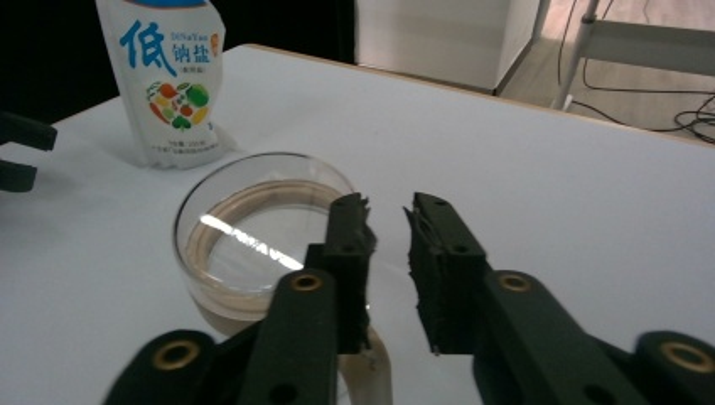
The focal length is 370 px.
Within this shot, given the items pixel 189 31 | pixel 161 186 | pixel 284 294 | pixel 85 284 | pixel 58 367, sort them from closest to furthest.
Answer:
pixel 284 294, pixel 58 367, pixel 85 284, pixel 189 31, pixel 161 186

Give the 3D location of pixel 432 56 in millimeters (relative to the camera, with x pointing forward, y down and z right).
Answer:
(1693, -673, 350)

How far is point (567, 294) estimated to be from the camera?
23.7 cm

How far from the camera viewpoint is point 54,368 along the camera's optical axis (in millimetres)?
217

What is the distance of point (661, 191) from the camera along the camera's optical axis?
303 millimetres

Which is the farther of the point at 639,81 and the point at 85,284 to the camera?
the point at 639,81

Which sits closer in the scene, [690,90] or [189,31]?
[189,31]

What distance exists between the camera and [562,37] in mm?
2288

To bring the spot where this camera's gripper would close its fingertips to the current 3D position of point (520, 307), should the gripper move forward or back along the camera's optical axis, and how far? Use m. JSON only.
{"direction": "back", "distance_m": 0.049}

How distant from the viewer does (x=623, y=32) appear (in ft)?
4.313

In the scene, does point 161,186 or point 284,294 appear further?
point 161,186

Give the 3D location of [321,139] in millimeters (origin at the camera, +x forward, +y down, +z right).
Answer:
(387, -66, -38)

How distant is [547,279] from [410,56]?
5.475ft

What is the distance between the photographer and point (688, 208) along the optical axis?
0.940 ft

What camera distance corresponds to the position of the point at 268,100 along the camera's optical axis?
0.460 metres

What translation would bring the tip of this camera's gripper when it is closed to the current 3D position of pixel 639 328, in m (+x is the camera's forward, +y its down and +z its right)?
(0.105, 0.069, 0.160)

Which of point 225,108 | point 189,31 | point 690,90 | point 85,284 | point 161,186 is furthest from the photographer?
point 690,90

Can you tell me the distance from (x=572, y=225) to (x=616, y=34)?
1.446 metres

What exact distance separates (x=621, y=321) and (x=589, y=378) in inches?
8.76

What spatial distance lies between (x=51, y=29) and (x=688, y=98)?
238.1cm

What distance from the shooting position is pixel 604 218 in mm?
284

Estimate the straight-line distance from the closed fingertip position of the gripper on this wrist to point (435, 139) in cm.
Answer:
28.3

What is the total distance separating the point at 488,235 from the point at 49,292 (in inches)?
12.59

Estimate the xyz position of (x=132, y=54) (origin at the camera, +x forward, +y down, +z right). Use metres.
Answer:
(0.301, -0.122, -0.185)

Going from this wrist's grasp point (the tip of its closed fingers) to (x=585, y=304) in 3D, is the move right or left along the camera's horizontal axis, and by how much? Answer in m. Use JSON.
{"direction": "right", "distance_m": 0.136}

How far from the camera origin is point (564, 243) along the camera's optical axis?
26.8 centimetres

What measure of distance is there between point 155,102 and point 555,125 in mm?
391
